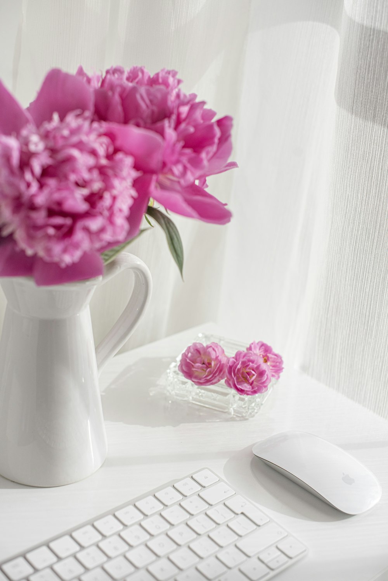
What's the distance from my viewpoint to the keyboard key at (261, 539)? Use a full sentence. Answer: In this image, the depth of the keyboard key at (261, 539) is roughly 66.7 cm.
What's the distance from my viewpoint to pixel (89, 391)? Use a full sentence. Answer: In this image, the depth of pixel (89, 391) is roughly 68.8 cm.
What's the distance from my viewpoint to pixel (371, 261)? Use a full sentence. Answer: In this image, the depth of pixel (371, 261) is roughly 93.2 cm.
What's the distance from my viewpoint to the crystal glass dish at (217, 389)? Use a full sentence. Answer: In this image, the depth of the crystal glass dish at (217, 389) is roughly 84.0 cm.
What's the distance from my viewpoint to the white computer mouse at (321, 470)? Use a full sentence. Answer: In this image, the depth of the white computer mouse at (321, 470) is roughly 71.7 cm.
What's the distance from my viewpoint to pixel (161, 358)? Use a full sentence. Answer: In this image, the depth of pixel (161, 358) is roughly 90.5 cm.
